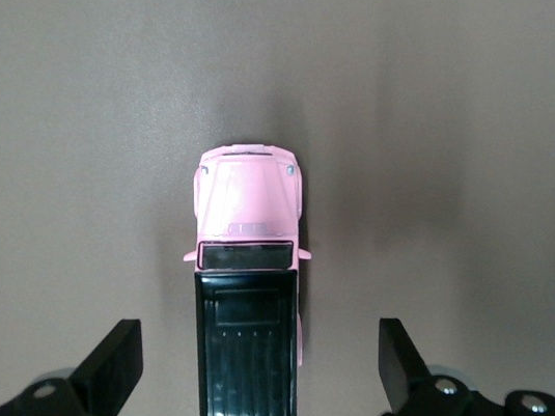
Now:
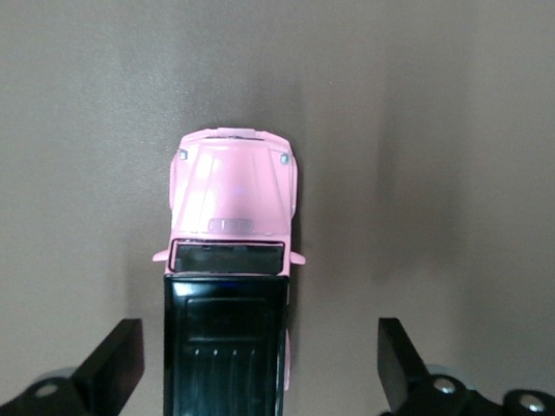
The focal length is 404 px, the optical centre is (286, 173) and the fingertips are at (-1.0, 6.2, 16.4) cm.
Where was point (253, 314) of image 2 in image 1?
[268, 302]
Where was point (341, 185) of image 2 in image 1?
[342, 185]
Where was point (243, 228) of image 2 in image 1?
[257, 231]
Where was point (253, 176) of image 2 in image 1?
[264, 186]
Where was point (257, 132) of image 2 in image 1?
[266, 147]
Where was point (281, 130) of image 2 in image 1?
[287, 141]
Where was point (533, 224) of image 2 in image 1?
[519, 212]
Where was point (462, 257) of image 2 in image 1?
[455, 242]
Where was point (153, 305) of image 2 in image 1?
[185, 297]
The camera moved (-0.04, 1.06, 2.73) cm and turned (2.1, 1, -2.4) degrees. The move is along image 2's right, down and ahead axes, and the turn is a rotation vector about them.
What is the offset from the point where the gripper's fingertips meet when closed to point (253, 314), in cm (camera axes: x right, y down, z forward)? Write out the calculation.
In image 1: (268, 302)
Lens distortion: small
With the camera's turn undone = (268, 302) rotated by (-2.1, -1, 2.4) degrees = (255, 318)
Disparity in y = 318 − 314 = 4 px, too small to triangulate
Estimated depth ≈ 13.8 cm
Right of the camera = (x − centre x) × depth / focal length = (253 − 286) × 13.8 / 404 = -1.1 cm
Down from the camera = (y − centre y) × depth / focal length = (314 − 173) × 13.8 / 404 = 4.8 cm
Offset = (right, down, depth) − fingertips = (-1.1, 4.8, 13.8) − (-1.0, 6.2, 16.4) = (-0.1, -1.4, -2.6) cm
Between the fingers? maybe
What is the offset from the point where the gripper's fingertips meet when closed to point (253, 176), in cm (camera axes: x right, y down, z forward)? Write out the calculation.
In image 1: (264, 186)
Lens distortion: small
With the camera's turn undone = (264, 186) rotated by (-2.1, -1, 2.4) degrees = (256, 200)
Disparity in y = 200 − 176 = 24 px
Pixels from centre = 200 − 173 = 27 px
Depth = (focal length × move down − pixels from centre × move ahead) / disparity = (404 × 1.06 − 27 × 2.73) / 24 = (428.24 − 73.71) / 24 = 354.53 / 24 = 14.8 cm
Right of the camera = (x − centre x) × depth / focal length = (253 − 286) × 14.8 / 404 = -1.2 cm
Down from the camera = (y − centre y) × depth / focal length = (176 − 173) × 14.8 / 404 = 0.1 cm
Offset = (right, down, depth) − fingertips = (-1.2, 0.1, 14.8) − (-1.0, 6.2, 16.4) = (-0.2, -6.1, -1.6) cm
Between the fingers? no
